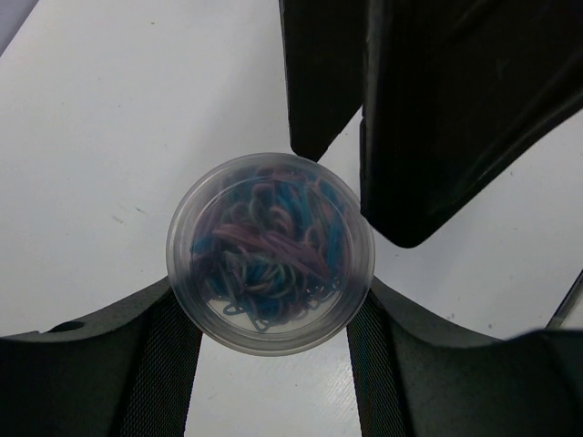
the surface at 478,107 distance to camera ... 59 mm
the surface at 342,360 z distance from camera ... 375 mm
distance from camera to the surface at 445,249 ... 375 mm
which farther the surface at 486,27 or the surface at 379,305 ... the surface at 379,305
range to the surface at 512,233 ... 370 mm
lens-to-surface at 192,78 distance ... 414 mm
